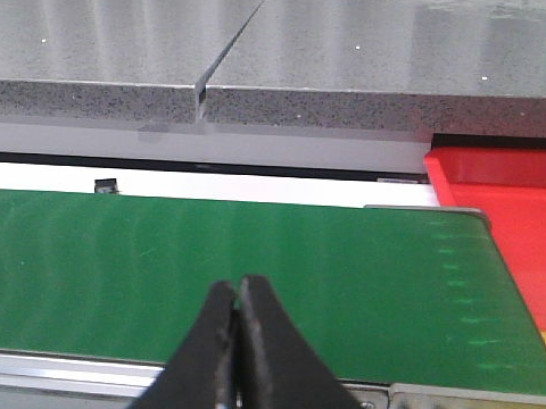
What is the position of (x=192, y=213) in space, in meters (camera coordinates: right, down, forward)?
(-0.053, 0.006, 0.369)

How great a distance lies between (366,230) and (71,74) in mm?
360

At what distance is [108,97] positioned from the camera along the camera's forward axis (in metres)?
0.533

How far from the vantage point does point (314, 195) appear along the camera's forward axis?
53.5 centimetres

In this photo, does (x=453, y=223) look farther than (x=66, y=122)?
No

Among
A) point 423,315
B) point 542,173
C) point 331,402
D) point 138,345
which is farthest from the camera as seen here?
point 542,173

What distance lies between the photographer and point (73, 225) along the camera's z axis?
354mm

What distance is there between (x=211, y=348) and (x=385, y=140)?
48.1 cm

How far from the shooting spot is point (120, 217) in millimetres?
363

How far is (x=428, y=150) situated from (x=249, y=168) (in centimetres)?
17.6

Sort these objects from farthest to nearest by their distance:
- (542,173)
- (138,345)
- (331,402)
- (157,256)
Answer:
(542,173)
(157,256)
(138,345)
(331,402)

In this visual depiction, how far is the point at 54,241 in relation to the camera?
338 mm

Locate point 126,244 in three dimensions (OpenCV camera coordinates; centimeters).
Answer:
(-8.9, 2.5, 33.7)

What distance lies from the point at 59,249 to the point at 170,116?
0.237 m

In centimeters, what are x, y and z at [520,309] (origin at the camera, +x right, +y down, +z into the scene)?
(12.4, 5.2, 29.8)

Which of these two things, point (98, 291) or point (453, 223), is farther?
point (453, 223)

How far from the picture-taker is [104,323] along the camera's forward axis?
0.913 ft

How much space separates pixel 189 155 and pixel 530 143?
1.078ft

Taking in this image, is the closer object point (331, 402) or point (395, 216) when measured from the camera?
point (331, 402)

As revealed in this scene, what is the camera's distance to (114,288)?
30.2cm

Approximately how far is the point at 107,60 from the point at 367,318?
440 millimetres

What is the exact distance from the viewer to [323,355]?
26.4 cm

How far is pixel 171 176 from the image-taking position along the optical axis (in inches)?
22.30
